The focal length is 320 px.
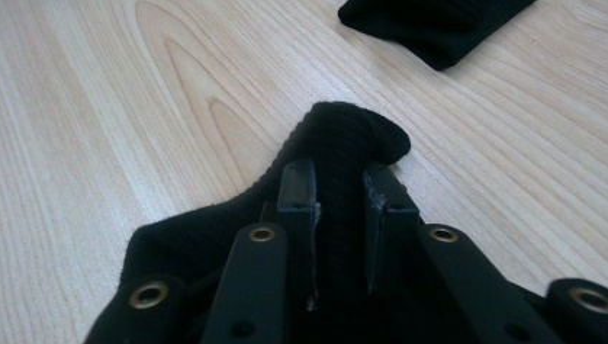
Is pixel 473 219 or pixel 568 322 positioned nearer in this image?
pixel 568 322

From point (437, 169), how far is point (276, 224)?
0.259 ft

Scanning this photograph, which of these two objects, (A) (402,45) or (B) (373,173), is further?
(A) (402,45)

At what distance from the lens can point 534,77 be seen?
146 mm

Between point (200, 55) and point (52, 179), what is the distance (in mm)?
84

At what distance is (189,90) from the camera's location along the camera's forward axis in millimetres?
145

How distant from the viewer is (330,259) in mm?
86

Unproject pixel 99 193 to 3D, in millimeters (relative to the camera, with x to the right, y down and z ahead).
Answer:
(-80, 8, 122)

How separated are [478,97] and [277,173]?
101mm

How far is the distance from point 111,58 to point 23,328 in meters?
0.120

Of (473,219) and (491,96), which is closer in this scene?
(473,219)

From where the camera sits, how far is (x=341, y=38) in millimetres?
160

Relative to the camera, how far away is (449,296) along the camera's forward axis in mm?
55

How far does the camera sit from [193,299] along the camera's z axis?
0.061 m

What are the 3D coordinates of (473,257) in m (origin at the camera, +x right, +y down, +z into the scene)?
(0.034, 0.017, 0.063)

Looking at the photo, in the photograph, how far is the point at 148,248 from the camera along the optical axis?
8.7cm

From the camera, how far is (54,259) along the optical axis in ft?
0.362

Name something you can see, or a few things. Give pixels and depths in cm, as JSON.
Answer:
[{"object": "folded black sock", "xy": [431, 26], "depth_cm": 14.2}]
